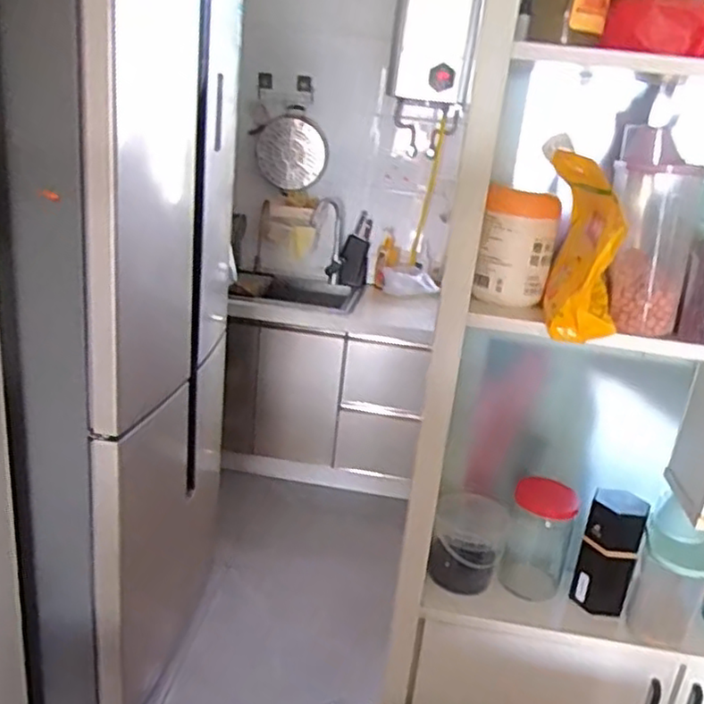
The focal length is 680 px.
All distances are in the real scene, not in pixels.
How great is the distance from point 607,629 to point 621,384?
382 mm

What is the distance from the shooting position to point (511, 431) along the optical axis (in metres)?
1.132

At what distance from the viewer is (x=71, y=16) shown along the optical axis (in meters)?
1.007

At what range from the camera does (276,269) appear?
2657mm

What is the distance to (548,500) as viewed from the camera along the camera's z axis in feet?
3.424

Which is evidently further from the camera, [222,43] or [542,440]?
[222,43]

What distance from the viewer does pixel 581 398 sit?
3.623 feet

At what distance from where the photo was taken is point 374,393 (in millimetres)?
2484

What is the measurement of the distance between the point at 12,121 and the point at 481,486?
0.959 m

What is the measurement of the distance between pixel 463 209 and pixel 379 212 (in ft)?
5.872

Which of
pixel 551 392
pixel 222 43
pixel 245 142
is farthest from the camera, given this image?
pixel 245 142

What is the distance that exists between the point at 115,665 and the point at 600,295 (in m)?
1.342

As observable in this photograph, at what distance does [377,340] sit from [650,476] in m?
1.463

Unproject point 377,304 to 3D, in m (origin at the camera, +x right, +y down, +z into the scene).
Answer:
(0.094, -0.177, 2.495)

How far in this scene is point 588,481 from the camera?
111.6cm

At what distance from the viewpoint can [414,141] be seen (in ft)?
8.108

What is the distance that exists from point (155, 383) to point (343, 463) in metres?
1.234

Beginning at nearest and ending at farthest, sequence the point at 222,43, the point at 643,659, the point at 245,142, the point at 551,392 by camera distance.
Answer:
the point at 643,659 < the point at 551,392 < the point at 222,43 < the point at 245,142

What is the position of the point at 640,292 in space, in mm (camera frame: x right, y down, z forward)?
(361, -74, 845)

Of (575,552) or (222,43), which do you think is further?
(222,43)

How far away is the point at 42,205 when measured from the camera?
1.217m

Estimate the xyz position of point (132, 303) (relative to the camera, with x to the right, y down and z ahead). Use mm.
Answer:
(-491, -109, 1511)

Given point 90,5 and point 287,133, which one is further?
point 287,133
